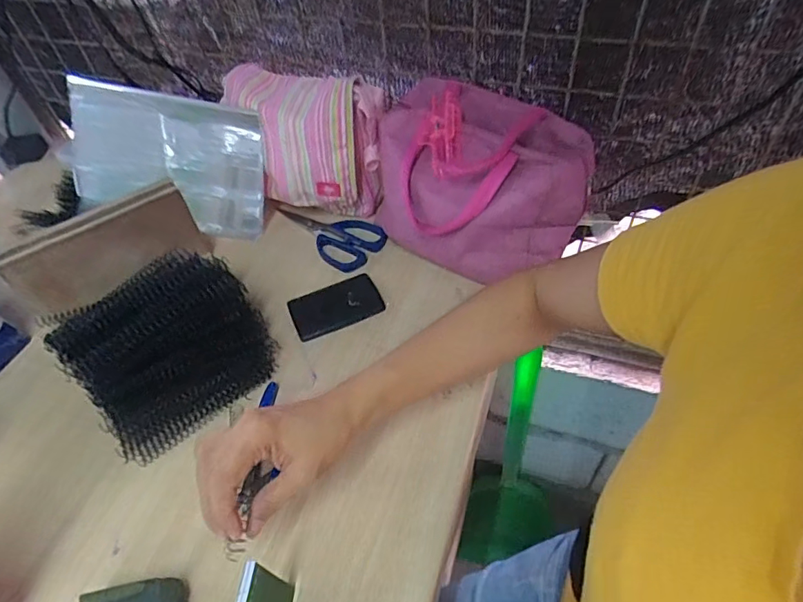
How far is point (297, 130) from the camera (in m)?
0.605
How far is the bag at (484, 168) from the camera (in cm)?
57.1
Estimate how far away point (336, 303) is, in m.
0.575
